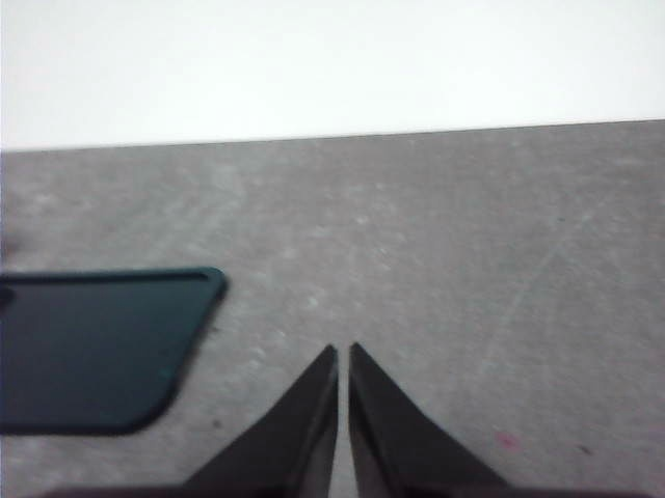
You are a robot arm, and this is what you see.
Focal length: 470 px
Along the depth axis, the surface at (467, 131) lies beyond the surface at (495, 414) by 420mm.
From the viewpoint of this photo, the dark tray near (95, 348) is 330mm away.
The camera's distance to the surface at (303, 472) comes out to 74mm.
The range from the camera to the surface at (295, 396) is 93mm.
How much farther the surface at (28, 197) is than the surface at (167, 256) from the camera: 159mm.
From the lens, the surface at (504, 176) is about 529mm away.
